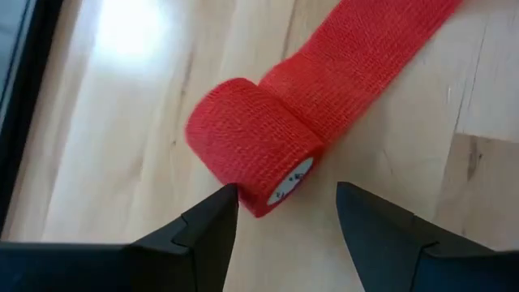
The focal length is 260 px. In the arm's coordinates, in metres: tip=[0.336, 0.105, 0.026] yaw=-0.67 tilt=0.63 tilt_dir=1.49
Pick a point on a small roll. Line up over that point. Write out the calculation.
Small roll: pixel (253, 144)
Going straight down, the gripper lands at: (290, 193)
Gap right in the picture ≈ -0.011 m
Gap up in the picture ≈ 0.021 m
Picture right, in the arm's axes = (cos(yaw), sin(yaw)) = (cos(-0.67), sin(-0.67)) = (0.784, -0.621)
Picture up, in the arm's axes = (-sin(yaw), cos(yaw)) = (0.621, 0.784)
Move = gap right * picture right + gap up * picture up = -0.011 * (0.784, -0.621) + 0.021 * (0.621, 0.784) = (0.004, 0.023) m
Goal = tip + move = (0.336, 0.105) + (0.004, 0.023) = (0.340, 0.128) m
Distance to move = sqrt(0.004^2 + 0.023^2) = 0.023 m
Already lined up (within 0.02 m)? 0.023 >= 0.02, so no
